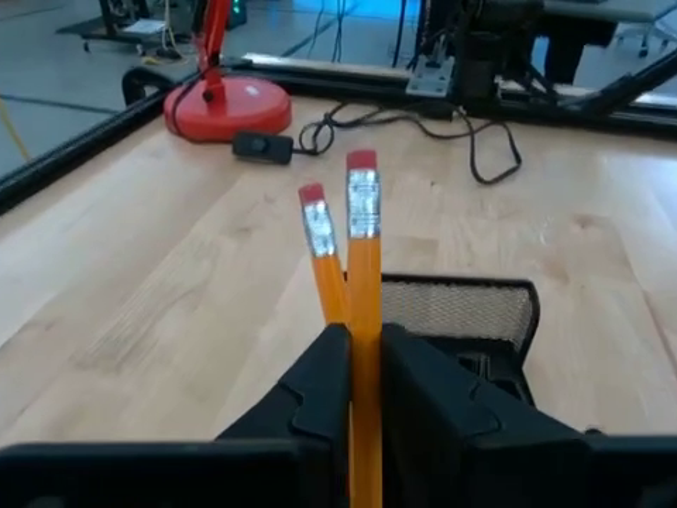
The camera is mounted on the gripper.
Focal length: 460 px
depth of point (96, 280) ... 30.9 cm.
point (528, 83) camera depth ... 58.3 cm.
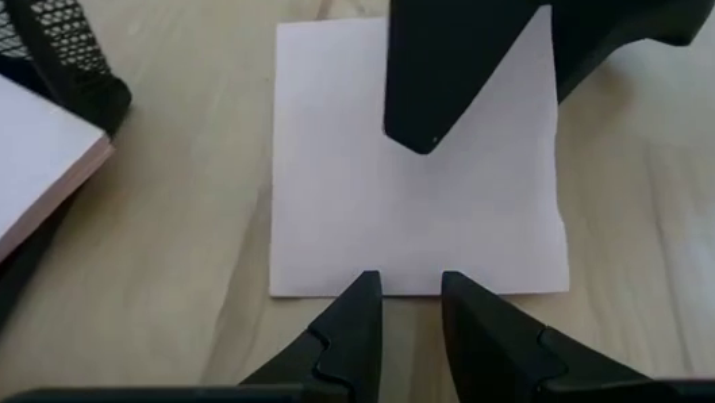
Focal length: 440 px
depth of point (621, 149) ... 10.5 cm.
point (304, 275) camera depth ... 10.8 cm.
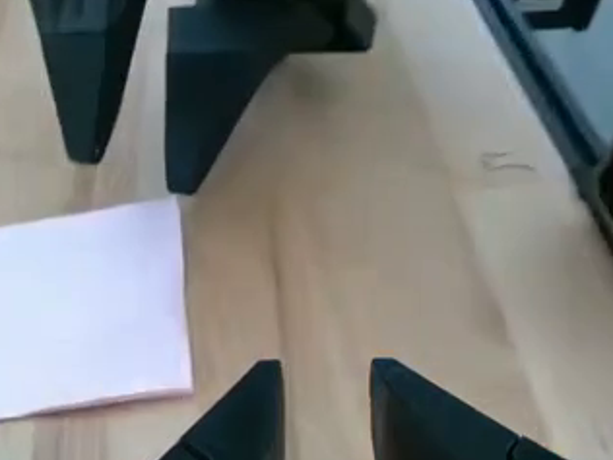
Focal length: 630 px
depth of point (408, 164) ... 24.2 cm.
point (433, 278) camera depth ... 20.6 cm.
